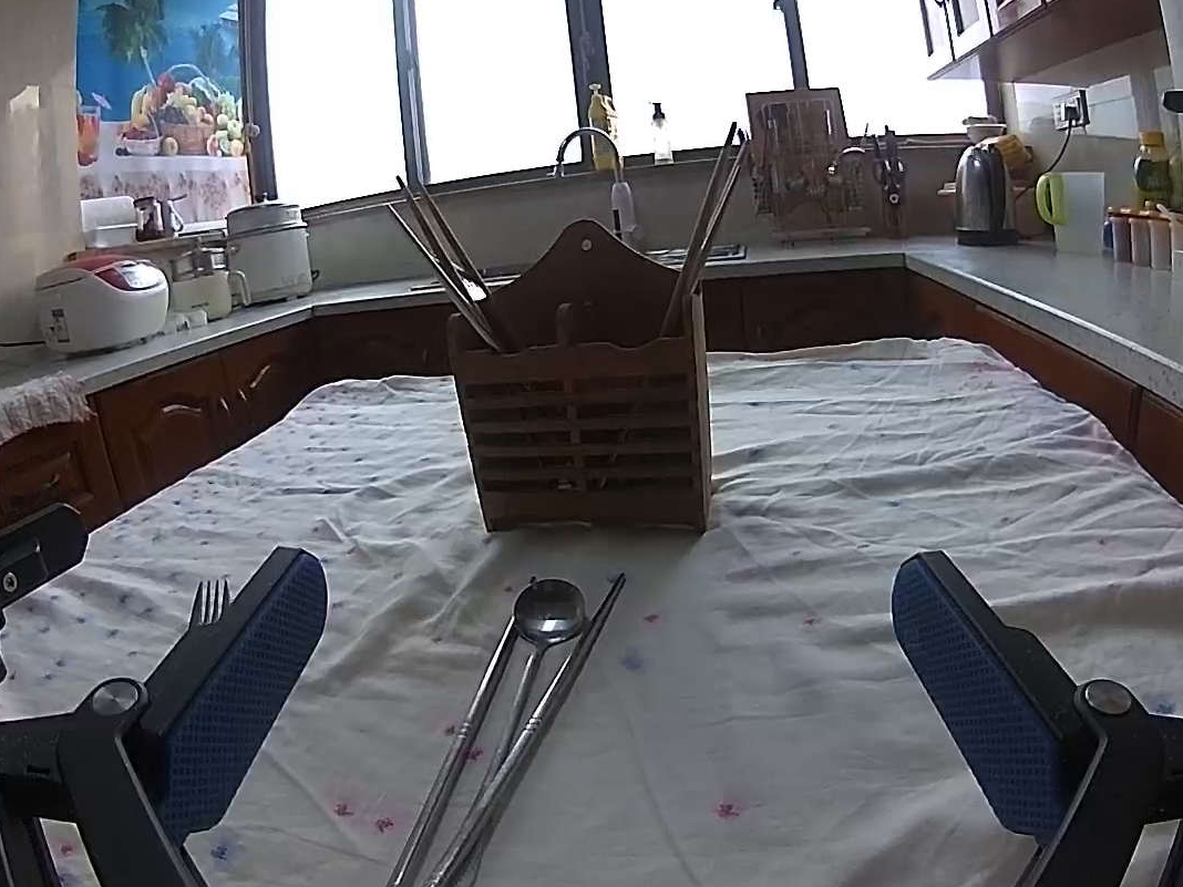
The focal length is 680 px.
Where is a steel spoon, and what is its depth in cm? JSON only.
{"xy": [531, 670], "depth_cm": 28.3}
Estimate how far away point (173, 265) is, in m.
1.508
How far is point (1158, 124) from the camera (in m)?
1.024
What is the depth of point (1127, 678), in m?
0.193
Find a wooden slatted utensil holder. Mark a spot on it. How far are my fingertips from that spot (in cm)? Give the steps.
Where the fingertips would meet: at (609, 542), depth ≈ 12.9 cm
Wooden slatted utensil holder: at (586, 421), depth ≈ 40.6 cm
Ahead = object depth − fingertip depth = 40.6 − 12.9 = 27.7 cm
Right of the fingertips ≈ -1.1 cm
Down from the fingertips ≈ 0.3 cm
Total distance = √(ahead² + right² + down²) = √(27.7² + (-1.1)² + 0.3²) = 27.7 cm
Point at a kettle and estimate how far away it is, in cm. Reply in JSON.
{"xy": [987, 194], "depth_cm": 135.1}
